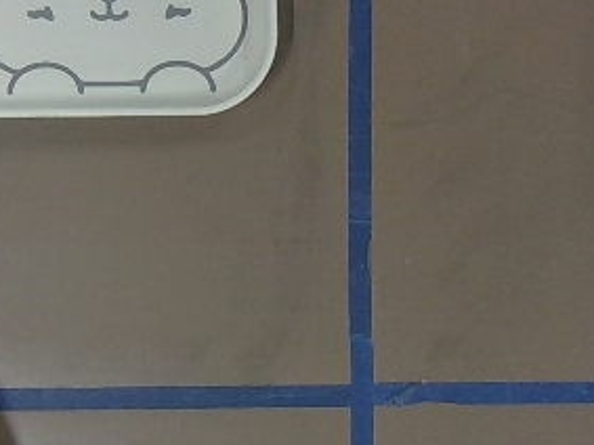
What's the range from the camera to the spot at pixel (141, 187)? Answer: Roughly 42.3 centimeters
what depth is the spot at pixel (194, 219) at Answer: Roughly 42.3 centimeters
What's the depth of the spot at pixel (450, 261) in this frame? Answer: Roughly 42.5 centimeters
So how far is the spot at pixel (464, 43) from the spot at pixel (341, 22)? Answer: Roughly 5.5 centimeters
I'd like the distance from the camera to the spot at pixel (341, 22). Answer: Roughly 42.1 centimeters
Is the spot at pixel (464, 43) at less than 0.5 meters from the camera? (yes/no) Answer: Yes
